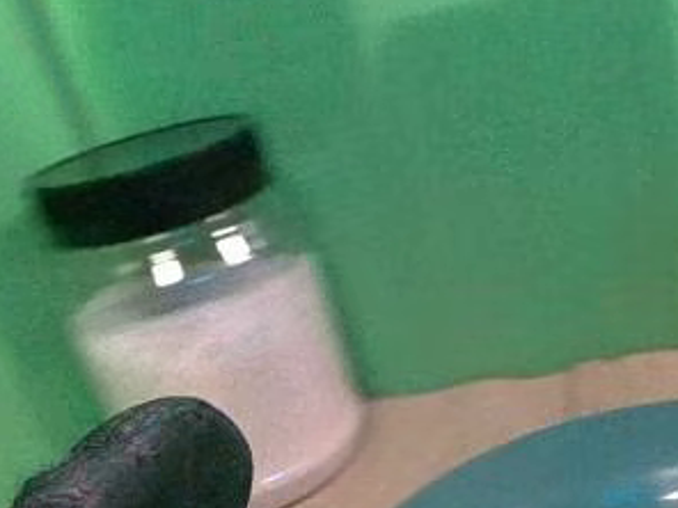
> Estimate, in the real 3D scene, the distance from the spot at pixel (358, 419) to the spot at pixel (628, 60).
Looks like 19.4 cm.
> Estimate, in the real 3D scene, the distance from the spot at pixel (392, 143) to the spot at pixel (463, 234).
Looks like 5.1 cm.
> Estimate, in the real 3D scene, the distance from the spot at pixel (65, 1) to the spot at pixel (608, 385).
Looks like 29.1 cm.
